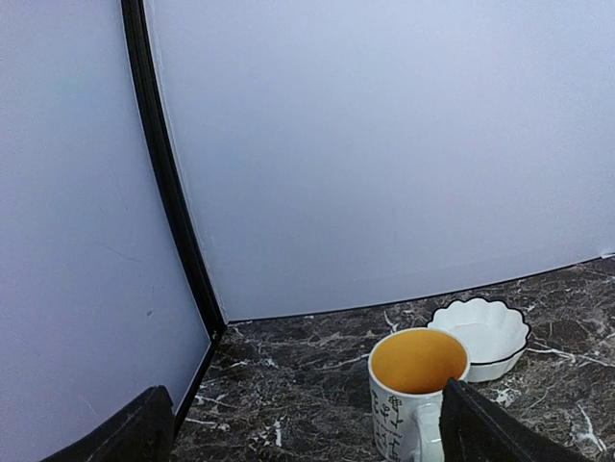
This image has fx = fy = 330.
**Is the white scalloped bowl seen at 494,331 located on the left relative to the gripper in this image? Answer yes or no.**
No.

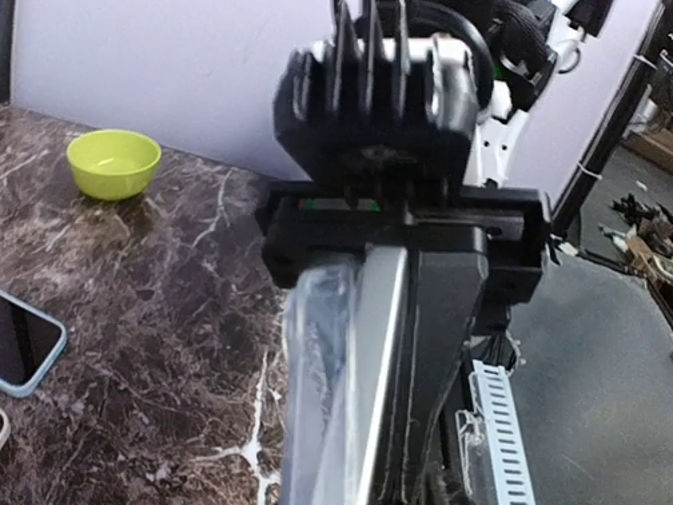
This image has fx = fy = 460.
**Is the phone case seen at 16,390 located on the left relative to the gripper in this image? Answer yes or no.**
Yes.

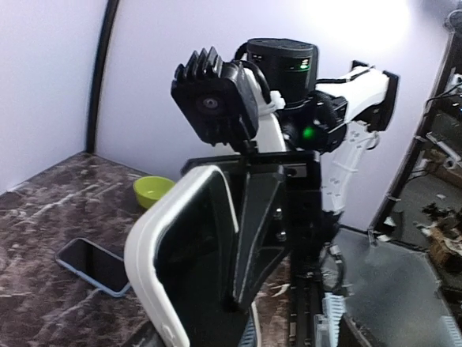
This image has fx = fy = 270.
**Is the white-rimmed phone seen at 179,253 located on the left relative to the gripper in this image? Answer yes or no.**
Yes.

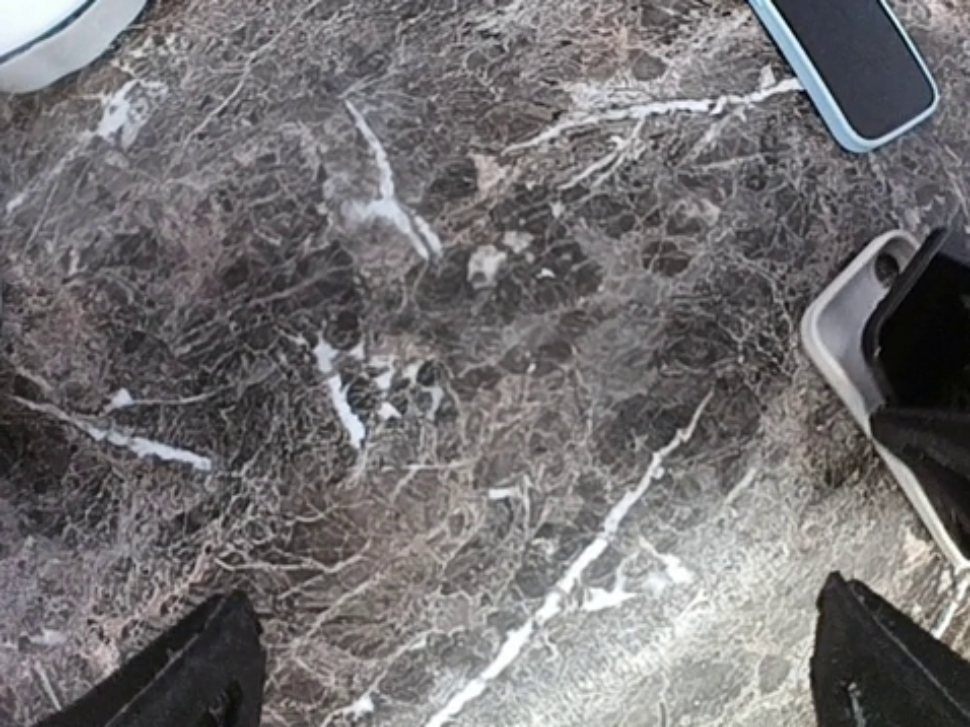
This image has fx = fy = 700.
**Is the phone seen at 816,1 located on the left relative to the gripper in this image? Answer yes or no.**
No.

